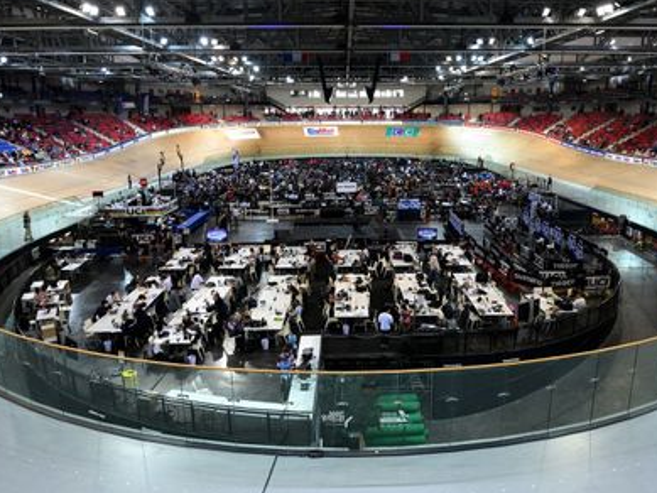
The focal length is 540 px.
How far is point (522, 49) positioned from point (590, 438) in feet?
52.9

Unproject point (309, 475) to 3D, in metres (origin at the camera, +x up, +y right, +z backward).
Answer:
(-2.67, -0.21, -6.21)

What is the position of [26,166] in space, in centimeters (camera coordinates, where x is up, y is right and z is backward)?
(430, -1625, -2944)

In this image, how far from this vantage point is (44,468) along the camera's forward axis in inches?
253

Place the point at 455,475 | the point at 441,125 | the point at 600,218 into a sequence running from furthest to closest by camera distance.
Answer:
the point at 441,125 → the point at 600,218 → the point at 455,475

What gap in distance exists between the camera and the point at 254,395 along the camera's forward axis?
673 cm

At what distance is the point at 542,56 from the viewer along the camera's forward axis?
23.7 meters

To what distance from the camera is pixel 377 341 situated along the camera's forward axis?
10.9m

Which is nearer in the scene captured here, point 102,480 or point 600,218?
point 102,480

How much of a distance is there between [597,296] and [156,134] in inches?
1526

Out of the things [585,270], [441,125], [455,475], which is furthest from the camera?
[441,125]

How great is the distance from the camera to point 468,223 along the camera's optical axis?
2556cm

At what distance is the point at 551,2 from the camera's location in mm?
13977

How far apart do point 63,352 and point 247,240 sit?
50.3ft

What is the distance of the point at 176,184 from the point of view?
29.9 m

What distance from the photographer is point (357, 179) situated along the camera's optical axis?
117 feet

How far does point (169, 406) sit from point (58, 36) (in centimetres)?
2368

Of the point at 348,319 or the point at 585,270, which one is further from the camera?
the point at 585,270

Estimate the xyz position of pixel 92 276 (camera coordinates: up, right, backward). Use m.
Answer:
(-0.98, -7.67, -17.67)

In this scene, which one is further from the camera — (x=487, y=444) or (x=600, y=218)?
(x=600, y=218)

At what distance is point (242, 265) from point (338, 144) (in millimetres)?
37538

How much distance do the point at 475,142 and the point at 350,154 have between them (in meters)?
11.7

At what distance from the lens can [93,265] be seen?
61.4ft
